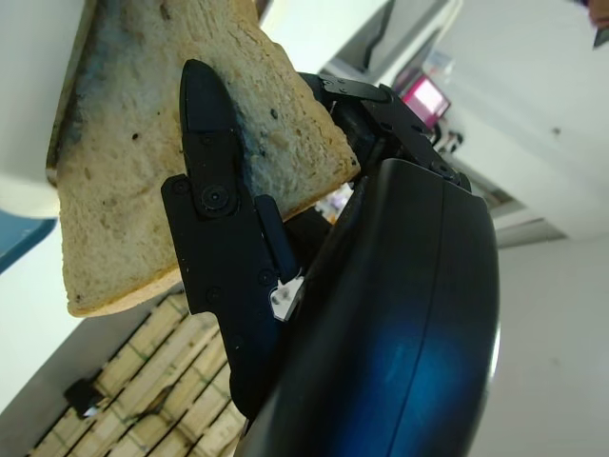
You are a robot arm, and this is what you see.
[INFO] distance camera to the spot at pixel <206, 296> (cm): 7.1
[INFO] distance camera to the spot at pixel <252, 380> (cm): 6.6
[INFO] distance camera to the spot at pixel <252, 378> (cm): 6.6
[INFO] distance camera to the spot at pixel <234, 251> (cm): 7.4
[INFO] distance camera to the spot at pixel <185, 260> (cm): 7.3
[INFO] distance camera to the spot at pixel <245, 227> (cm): 7.6
